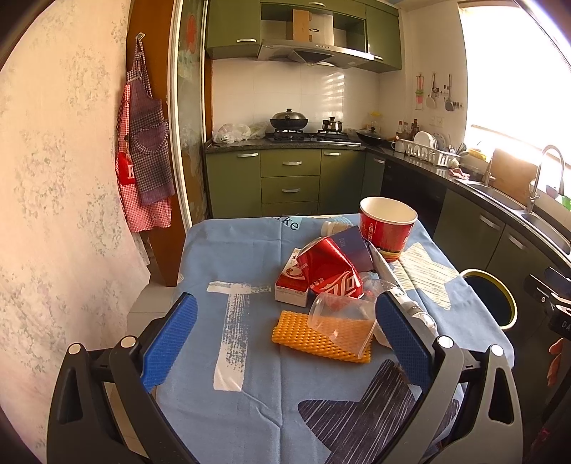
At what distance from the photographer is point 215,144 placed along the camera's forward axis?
156.2 centimetres

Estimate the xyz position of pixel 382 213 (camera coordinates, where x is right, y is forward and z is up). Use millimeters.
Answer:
(233, 475, 51)

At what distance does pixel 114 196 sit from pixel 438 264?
1.221 metres

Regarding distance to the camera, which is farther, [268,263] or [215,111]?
[215,111]

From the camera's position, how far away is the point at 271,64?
1.584 meters

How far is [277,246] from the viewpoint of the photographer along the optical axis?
49.5 centimetres

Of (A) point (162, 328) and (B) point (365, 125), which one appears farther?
(B) point (365, 125)

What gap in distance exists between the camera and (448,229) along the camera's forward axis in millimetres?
922

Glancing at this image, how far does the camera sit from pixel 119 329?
27.92 inches

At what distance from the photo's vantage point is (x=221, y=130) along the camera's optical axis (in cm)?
166.0

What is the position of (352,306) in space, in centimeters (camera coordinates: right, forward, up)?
(8.8, 25.9, -8.9)

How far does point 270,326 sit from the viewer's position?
1.028 ft

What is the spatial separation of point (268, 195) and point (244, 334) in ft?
4.820

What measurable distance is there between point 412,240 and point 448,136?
4.702ft

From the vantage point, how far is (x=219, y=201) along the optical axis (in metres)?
1.648

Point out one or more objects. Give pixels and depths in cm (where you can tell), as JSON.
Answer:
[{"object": "crushed red soda can", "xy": [330, 273], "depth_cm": 32.3}, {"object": "small red-and-white carton", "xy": [291, 286], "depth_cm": 34.0}, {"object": "clear plastic cup", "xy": [341, 323]}, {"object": "orange foam mesh sleeve", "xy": [303, 337]}]

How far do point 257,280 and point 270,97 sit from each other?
1.920m
